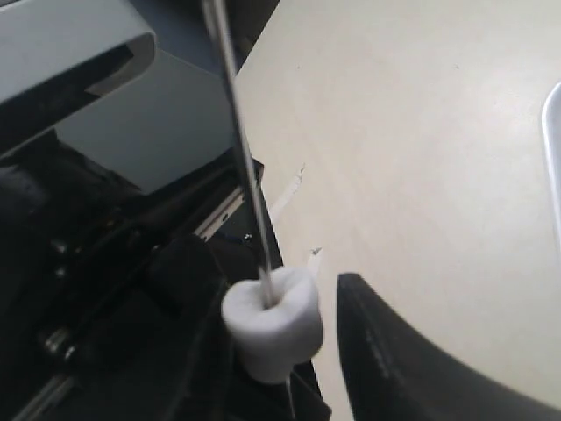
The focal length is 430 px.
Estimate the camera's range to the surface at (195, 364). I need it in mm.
about 78mm
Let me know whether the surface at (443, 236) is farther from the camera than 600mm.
nope
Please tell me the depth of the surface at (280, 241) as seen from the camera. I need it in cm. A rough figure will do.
about 47cm
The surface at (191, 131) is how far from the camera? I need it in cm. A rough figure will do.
about 133cm
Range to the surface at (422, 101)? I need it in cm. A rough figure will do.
about 35cm
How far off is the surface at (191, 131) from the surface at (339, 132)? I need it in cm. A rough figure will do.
about 96cm
